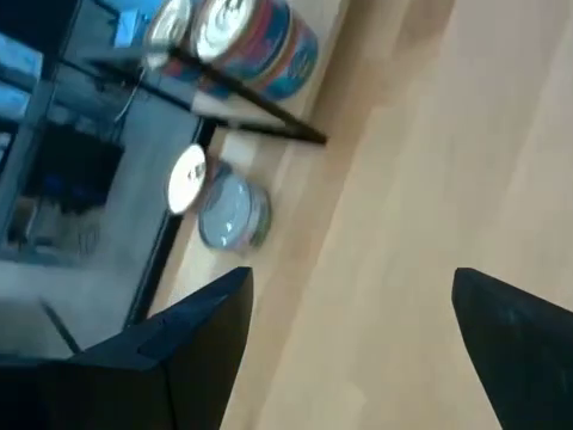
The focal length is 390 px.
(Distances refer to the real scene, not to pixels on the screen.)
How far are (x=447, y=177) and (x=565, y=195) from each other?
81mm

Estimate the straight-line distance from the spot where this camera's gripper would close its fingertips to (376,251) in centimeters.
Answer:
22.4

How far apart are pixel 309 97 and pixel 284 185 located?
3.84 inches

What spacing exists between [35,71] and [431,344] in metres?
3.299

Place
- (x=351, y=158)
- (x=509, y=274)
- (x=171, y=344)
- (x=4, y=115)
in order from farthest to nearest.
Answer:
(x=4, y=115)
(x=351, y=158)
(x=509, y=274)
(x=171, y=344)

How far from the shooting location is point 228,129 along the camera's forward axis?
50.6 cm

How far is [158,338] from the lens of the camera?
67mm

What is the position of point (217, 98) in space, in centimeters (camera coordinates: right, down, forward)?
(-7.6, -13.0, 43.8)

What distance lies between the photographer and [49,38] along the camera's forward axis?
2.752m

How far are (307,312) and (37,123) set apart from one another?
9.939 feet

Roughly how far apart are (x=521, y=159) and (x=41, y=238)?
10.762 ft

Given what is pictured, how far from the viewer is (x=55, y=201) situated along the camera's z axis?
9.421ft

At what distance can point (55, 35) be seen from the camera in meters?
2.767

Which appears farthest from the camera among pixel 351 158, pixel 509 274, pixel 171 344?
pixel 351 158

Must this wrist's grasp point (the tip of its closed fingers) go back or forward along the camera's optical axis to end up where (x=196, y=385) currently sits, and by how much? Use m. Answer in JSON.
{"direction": "back", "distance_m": 0.028}

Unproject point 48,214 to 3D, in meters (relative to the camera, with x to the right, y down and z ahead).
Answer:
(-1.728, -0.004, 2.887)

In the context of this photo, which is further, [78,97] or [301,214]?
[78,97]

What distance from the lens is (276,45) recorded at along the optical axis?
327mm

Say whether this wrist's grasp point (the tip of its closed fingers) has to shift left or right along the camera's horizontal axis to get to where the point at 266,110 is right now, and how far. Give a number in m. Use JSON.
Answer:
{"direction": "left", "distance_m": 0.032}

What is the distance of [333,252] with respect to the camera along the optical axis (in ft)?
1.155

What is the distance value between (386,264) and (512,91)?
0.537 ft

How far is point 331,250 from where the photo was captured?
35.4cm

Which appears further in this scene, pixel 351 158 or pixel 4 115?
pixel 4 115

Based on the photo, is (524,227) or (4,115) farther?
(4,115)

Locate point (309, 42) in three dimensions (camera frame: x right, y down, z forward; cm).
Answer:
(2.2, -15.8, 35.4)

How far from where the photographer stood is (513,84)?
0.281 meters

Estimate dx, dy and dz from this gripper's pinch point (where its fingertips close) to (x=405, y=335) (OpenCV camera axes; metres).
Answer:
(0.075, 0.072, 0.181)
